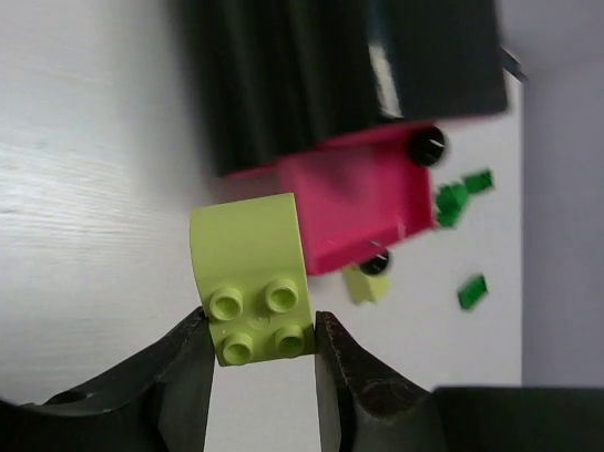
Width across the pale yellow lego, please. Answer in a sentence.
The pale yellow lego is approximately 0.033 m in width.
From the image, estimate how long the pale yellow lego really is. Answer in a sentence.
The longest side of the pale yellow lego is approximately 0.052 m.
